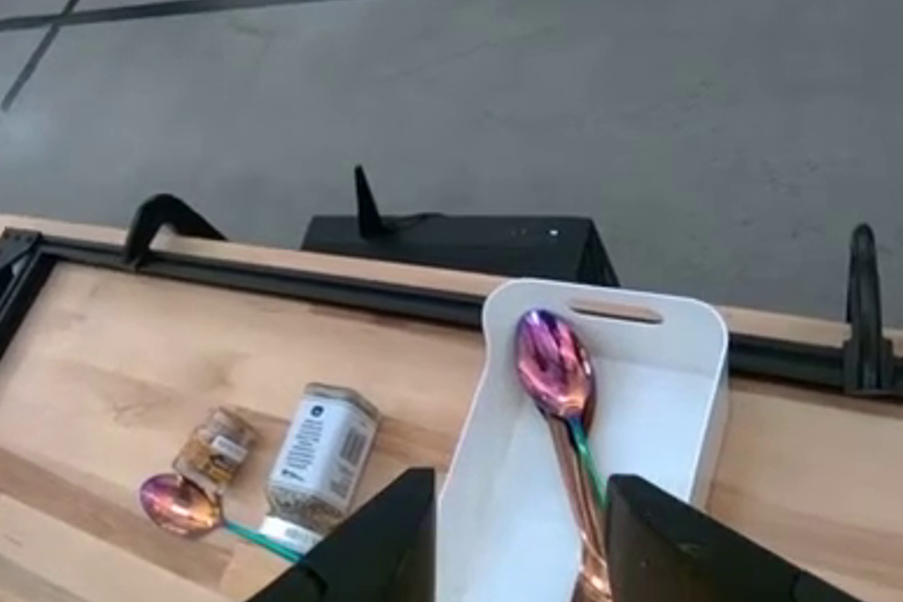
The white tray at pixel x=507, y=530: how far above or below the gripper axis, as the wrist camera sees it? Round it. 19 cm down in the tool frame.
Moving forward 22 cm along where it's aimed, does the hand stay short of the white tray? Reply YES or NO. YES
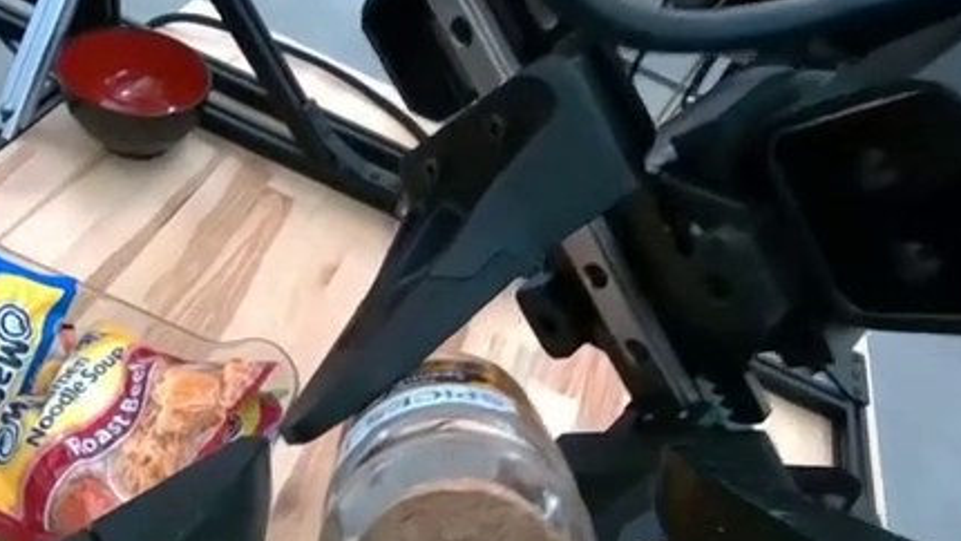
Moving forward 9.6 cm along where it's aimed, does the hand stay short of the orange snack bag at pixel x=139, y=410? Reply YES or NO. YES
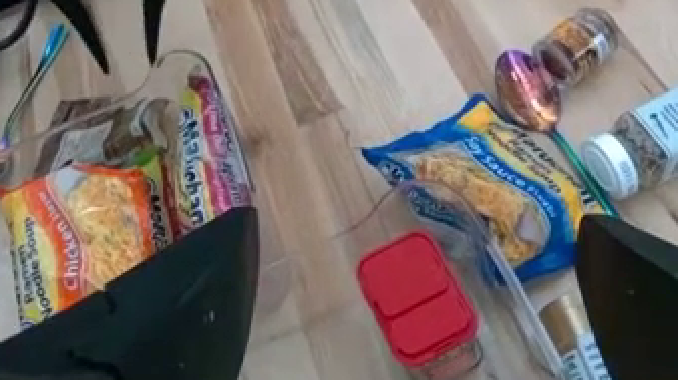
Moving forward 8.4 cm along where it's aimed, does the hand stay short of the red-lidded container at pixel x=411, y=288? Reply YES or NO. YES
